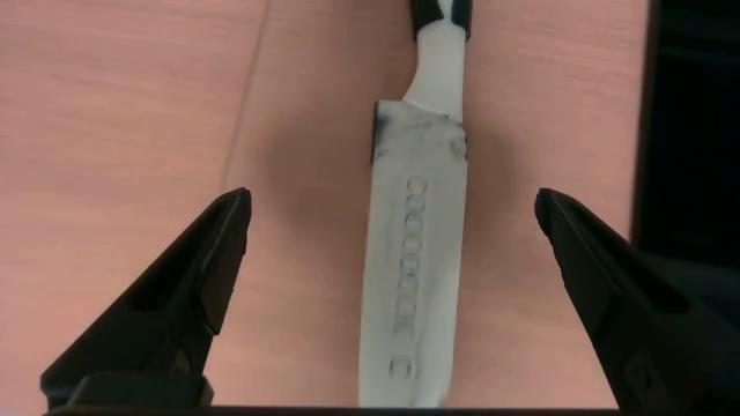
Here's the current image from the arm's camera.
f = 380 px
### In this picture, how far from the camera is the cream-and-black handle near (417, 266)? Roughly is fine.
0.17 m or so.

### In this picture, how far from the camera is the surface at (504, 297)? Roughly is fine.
0.19 m or so.

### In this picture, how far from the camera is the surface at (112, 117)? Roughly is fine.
0.21 m or so.

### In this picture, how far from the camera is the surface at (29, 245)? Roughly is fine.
0.20 m or so.

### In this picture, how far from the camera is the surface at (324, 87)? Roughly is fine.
0.21 m or so.

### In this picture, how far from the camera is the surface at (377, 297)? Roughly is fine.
0.18 m or so.

